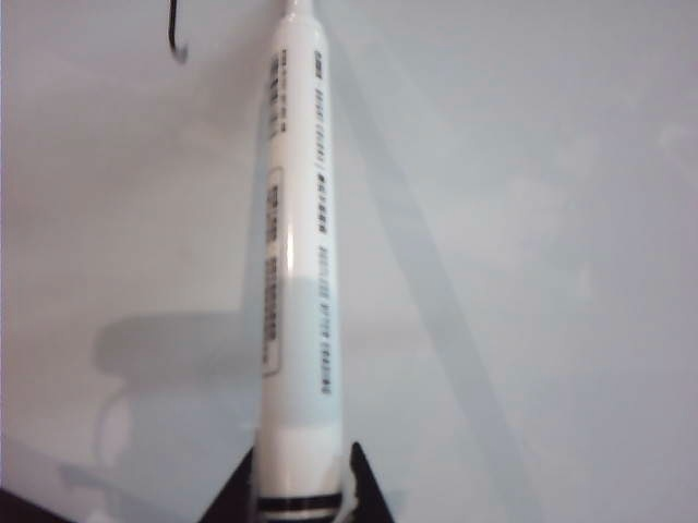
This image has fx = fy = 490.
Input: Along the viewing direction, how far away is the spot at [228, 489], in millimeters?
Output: 84
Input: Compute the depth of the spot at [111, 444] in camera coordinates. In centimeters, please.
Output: 29.8
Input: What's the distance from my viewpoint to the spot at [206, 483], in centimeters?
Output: 29.1
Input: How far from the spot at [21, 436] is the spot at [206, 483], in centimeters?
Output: 13.5
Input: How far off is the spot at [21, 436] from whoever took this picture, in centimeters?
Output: 32.2
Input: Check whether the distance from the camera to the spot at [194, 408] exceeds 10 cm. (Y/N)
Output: Y
